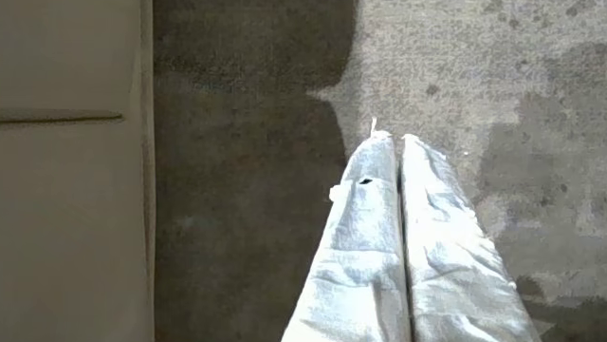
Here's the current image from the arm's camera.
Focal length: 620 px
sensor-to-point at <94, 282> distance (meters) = 0.307
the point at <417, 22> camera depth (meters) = 0.517
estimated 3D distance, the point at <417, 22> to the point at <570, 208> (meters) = 0.207
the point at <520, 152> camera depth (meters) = 0.518
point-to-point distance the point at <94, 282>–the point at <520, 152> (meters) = 0.364
